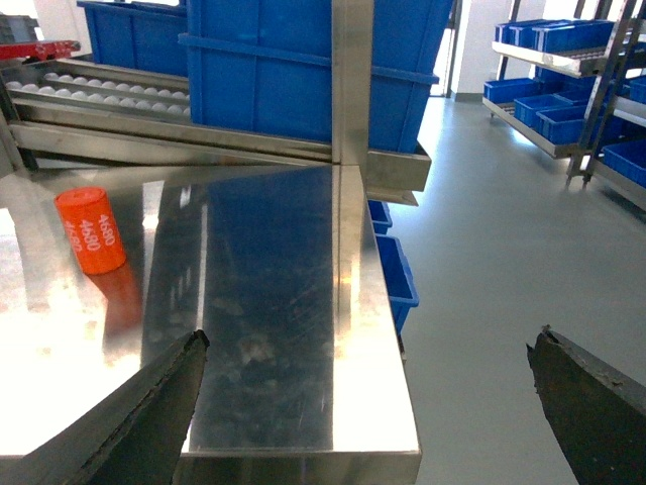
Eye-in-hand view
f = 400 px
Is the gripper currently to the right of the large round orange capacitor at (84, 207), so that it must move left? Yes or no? Yes
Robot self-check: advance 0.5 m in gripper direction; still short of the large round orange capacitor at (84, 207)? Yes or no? No
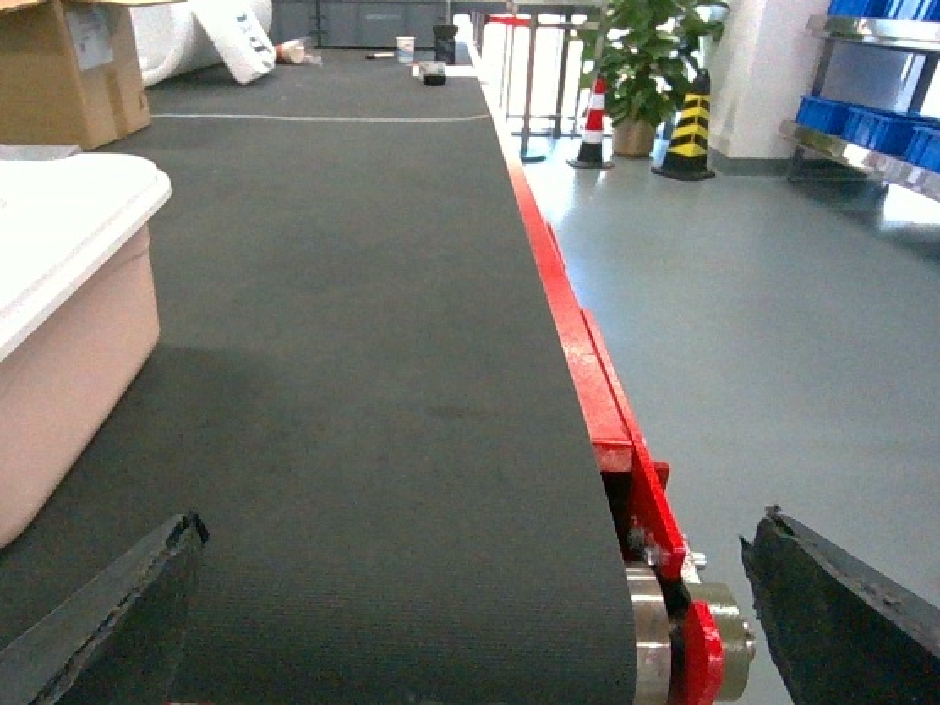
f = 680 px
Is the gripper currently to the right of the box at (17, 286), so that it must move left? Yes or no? Yes
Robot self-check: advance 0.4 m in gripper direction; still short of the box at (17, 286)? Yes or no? No
